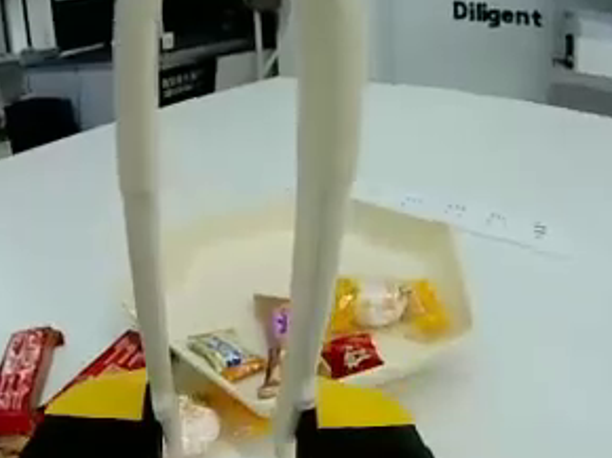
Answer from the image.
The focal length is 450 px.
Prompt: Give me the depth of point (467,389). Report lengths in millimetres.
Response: Roughly 224 millimetres.

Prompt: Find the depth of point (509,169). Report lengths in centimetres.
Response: Roughly 50.7 centimetres.

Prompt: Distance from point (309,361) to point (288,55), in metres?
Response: Roughly 2.716 metres.

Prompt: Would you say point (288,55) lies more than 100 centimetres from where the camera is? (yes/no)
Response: Yes.

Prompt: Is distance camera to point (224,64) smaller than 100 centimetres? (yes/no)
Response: No.

